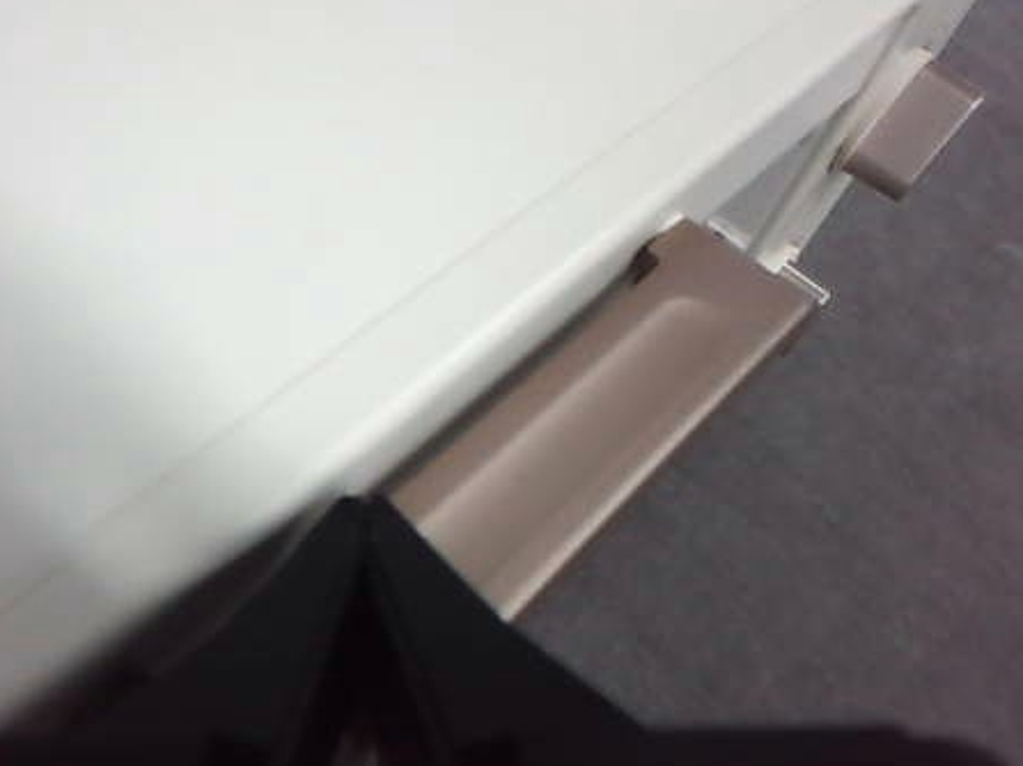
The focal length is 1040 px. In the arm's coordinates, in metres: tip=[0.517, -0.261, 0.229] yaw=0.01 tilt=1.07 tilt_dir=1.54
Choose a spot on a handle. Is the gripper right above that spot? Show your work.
Handle: at (611, 402)
Where the gripper would land: (369, 572)
Error right in the picture ≈ 0.038 m
Error up in the picture ≈ 0.037 m
Picture right, in the arm's axes = (cos(yaw), sin(yaw)) = (cos(0.01), sin(0.01)) = (1.000, 0.010)
Picture up, in the arm's axes = (-sin(yaw), cos(yaw)) = (-0.010, 1.000)
Move = error right · picture right + error up · picture up = 0.038 · (1.000, 0.010) + 0.037 · (-0.010, 1.000) = (0.038, 0.037) m
New position = tip + move = (0.517, -0.261) + (0.038, 0.037) = (0.555, -0.224) m
Length of the move = √(0.038² + 0.037²) = 0.053 m
Lined up (within 0.02 m)? 0.053 ≥ 0.02, so no
